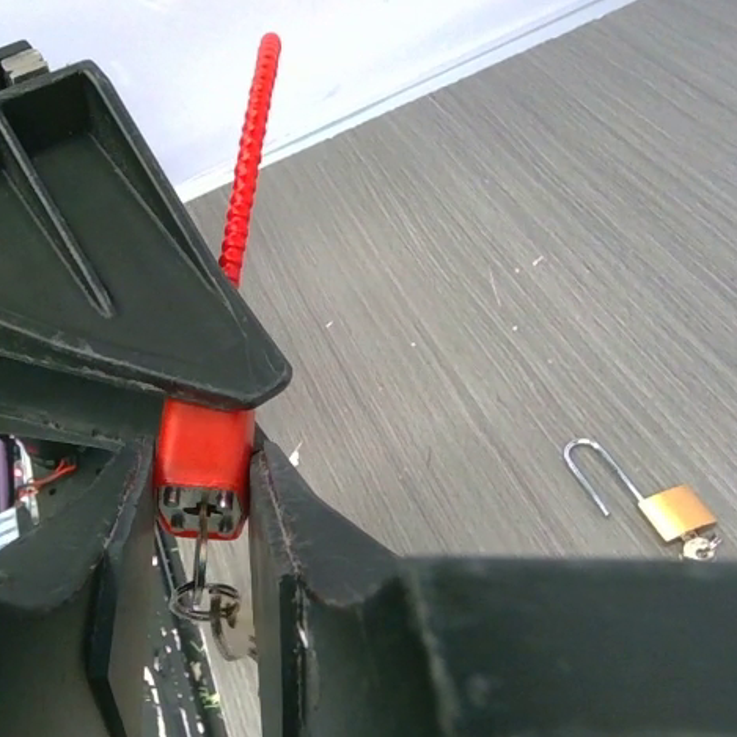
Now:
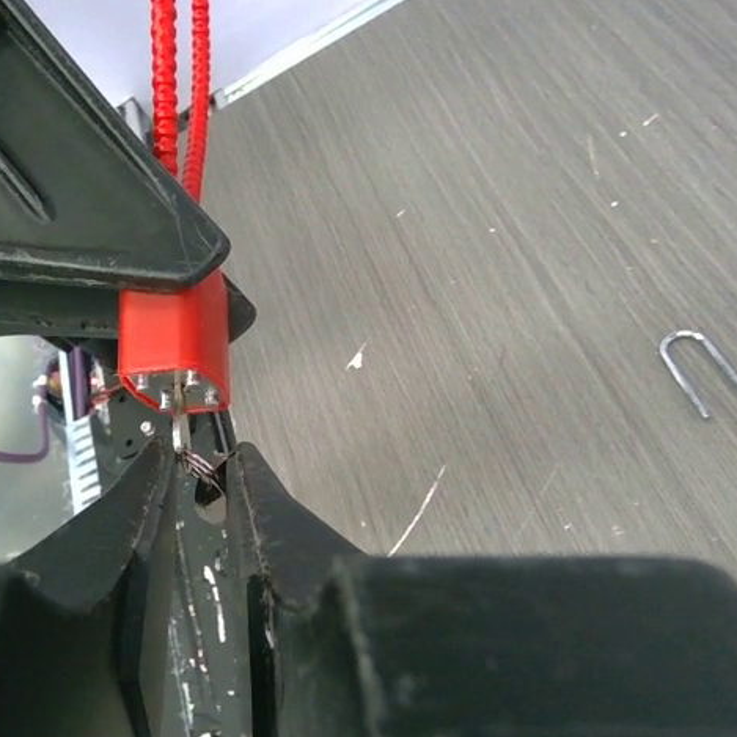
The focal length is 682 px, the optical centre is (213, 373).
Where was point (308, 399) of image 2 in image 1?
hidden
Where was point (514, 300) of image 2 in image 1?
[436, 407]
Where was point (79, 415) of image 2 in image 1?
[2, 508]
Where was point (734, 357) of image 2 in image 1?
[623, 463]
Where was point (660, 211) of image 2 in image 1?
[553, 336]
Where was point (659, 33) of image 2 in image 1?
[538, 192]
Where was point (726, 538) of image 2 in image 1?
hidden
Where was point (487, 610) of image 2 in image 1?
on the gripper
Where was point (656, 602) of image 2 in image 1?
on the gripper
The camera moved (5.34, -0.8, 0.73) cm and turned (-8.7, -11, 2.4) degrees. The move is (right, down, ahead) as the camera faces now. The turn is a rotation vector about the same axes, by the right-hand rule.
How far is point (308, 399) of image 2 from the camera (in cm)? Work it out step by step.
In image 1: hidden, so can't triangulate
Depth by eye ≈ 47.1 cm
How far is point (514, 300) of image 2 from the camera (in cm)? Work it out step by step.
In image 1: (436, 407)
Lens distortion: small
Corrected for the turn = (436, 407) rotated by (8.7, 11, -2.4) degrees = (594, 288)
Parallax in x = 594 − 514 = 80 px
Pixels from centre = 594 − 213 = 381 px
Depth = (focal length × move right − pixels from centre × move ahead) ÷ parallax = (682 × 5.34 − 381 × 0.73) ÷ 80 = (3641.88 − 278.13) ÷ 80 = 3363.75 ÷ 80 = 42.0 cm
